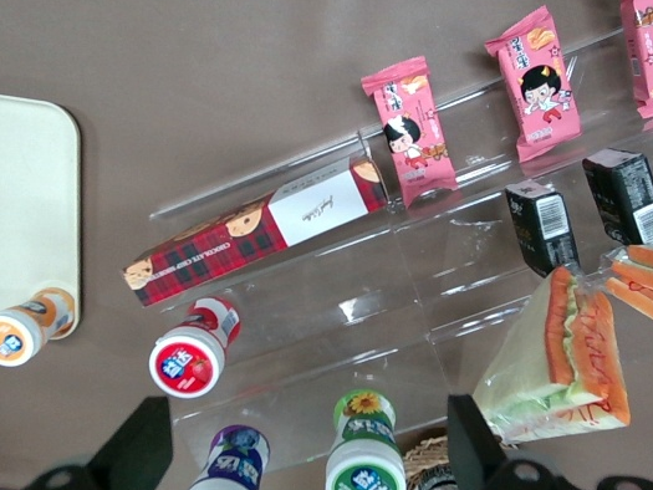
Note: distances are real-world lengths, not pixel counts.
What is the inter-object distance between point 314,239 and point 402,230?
0.307 feet

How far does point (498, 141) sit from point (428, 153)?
104 millimetres

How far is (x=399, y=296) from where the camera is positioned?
51.8 centimetres

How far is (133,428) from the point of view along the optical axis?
121 millimetres

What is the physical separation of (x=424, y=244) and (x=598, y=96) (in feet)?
0.738

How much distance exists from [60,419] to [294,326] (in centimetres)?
32.6

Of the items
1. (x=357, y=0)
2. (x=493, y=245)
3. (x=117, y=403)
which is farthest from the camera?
(x=117, y=403)

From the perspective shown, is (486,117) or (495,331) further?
(495,331)

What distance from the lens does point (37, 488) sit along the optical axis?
3.80 inches

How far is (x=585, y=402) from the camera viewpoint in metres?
0.271

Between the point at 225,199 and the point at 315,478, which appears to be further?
the point at 315,478

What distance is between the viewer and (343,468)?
1.045 feet

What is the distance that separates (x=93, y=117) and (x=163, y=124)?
0.073 m

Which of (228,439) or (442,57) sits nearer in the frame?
(228,439)

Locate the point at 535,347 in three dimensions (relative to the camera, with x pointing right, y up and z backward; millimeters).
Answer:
(135, -66, -305)

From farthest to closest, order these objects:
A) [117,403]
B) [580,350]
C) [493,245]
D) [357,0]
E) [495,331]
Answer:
1. [117,403]
2. [495,331]
3. [493,245]
4. [357,0]
5. [580,350]

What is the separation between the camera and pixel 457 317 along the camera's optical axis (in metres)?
0.528

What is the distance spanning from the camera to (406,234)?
0.504m

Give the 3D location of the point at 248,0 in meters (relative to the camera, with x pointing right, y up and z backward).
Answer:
(-0.075, 0.236, -0.457)

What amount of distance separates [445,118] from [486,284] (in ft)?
0.596

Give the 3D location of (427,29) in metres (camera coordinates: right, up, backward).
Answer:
(0.097, 0.208, -0.453)

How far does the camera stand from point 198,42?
471 mm

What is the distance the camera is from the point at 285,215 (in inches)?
15.66
